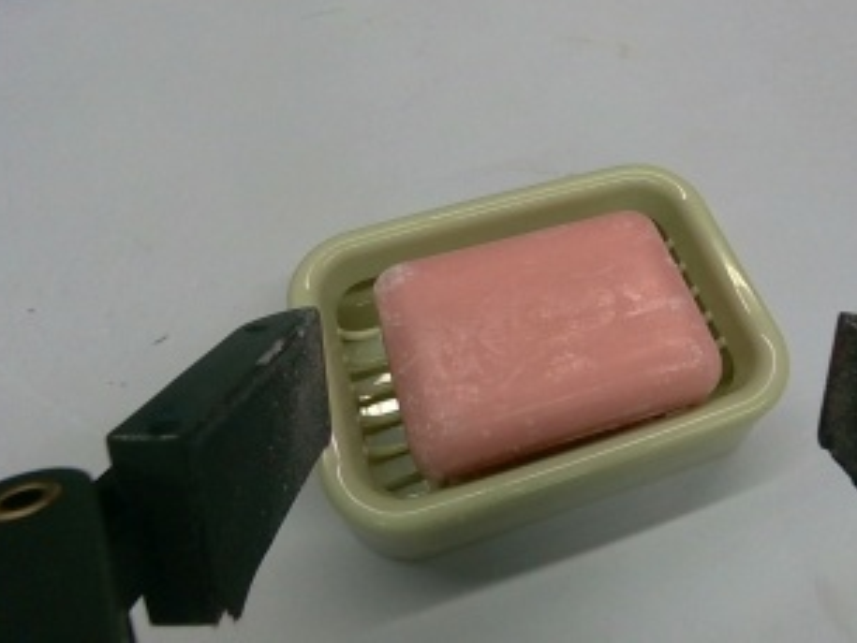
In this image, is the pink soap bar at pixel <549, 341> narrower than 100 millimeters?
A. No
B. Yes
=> B.
